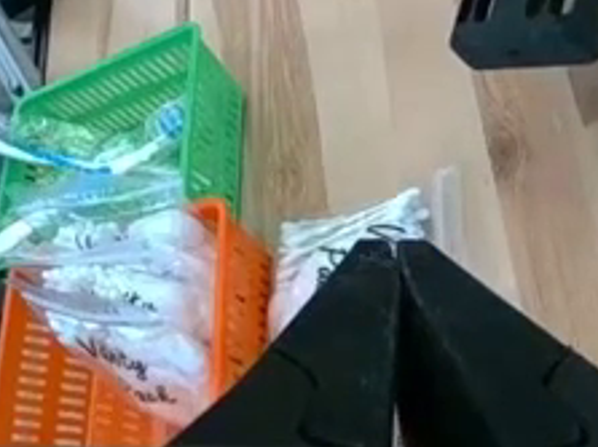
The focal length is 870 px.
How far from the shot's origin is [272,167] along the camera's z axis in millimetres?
468

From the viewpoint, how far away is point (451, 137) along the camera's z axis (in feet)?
1.323

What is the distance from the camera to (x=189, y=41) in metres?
0.468

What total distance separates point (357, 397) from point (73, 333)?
351mm

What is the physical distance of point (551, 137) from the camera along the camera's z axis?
14.65 inches

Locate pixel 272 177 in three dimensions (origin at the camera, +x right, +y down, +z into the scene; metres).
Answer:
(-0.014, -0.025, 0.465)

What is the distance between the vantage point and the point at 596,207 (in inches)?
13.83

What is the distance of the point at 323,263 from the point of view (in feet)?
1.311

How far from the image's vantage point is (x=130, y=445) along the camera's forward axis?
0.461 metres

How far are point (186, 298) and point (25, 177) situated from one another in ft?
0.574

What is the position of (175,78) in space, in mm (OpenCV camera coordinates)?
(-70, -83, 494)

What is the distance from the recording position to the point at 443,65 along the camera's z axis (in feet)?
1.377

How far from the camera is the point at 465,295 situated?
0.088m

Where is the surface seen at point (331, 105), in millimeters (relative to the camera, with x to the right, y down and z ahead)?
(17, -63, 456)
